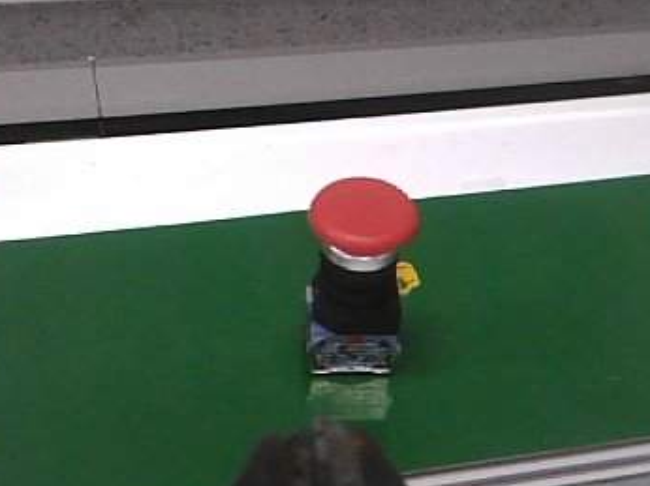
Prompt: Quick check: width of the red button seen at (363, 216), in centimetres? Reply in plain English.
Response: To grasp the red button seen at (363, 216), the gripper must open about 3.7 centimetres.

